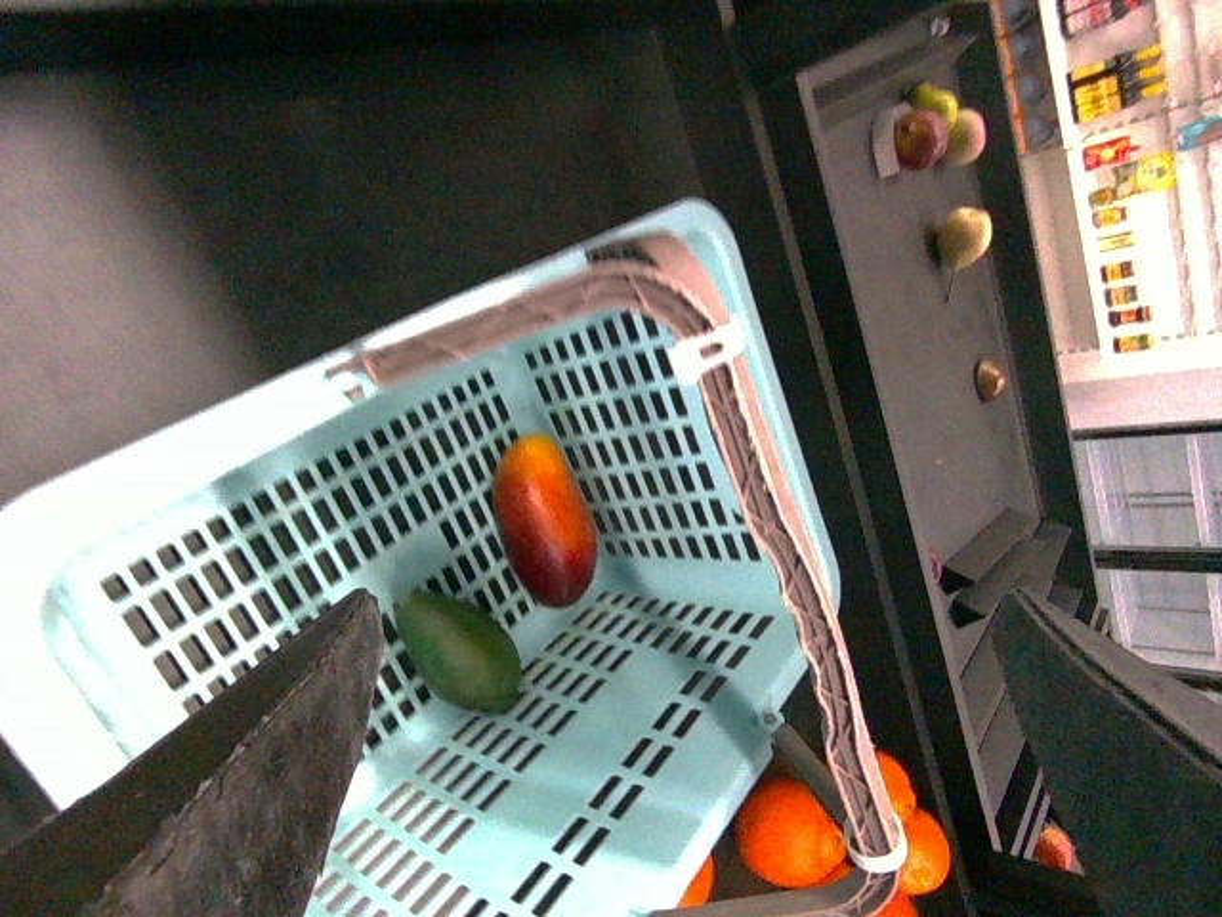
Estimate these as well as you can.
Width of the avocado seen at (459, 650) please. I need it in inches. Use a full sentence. The width of the avocado seen at (459, 650) is 2.1 in.
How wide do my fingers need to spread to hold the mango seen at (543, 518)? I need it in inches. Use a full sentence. To fit around the mango seen at (543, 518), the fingers should spread 2.4 in.
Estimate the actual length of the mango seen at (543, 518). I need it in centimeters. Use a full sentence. The longest visible dimension of the mango seen at (543, 518) is 11.4 cm.
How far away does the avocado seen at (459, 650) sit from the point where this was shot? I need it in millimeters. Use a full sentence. Along the camera's viewing axis, the avocado seen at (459, 650) is 451 mm out.
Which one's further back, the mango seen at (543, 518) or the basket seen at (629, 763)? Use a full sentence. Of the mango seen at (543, 518) and the basket seen at (629, 763), the more remote from the camera is the mango.
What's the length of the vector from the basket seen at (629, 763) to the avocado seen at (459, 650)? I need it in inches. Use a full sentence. The estimated distance from the avocado seen at (459, 650) to the basket seen at (629, 763) is 4.6 in.
